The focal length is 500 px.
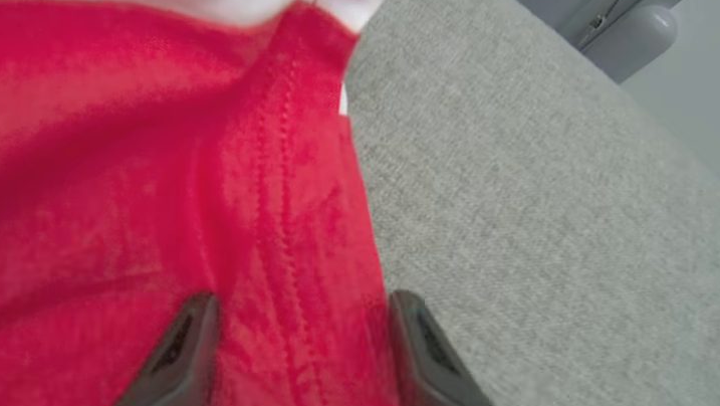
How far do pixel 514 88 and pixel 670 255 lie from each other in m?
0.053

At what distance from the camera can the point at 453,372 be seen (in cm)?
8.1

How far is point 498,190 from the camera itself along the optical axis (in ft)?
0.363

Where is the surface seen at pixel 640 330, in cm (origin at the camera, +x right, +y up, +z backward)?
(5.9, -2.7, -11.0)

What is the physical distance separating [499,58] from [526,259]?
0.165ft

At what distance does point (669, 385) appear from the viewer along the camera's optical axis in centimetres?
10.7

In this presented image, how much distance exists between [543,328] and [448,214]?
0.029 metres

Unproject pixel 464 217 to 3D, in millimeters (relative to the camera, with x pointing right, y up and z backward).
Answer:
(21, -3, -105)

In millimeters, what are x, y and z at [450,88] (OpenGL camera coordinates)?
(20, 25, -117)

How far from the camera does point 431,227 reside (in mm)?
101

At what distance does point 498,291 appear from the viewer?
101 mm

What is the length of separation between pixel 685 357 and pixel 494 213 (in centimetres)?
5.2

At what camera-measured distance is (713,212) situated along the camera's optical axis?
13.4 centimetres

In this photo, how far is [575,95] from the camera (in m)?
0.132

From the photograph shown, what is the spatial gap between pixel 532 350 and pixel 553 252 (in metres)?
0.022

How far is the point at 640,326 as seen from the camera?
0.110m

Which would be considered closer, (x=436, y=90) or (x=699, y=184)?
(x=436, y=90)

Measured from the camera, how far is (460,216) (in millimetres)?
105

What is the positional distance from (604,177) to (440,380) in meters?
0.071
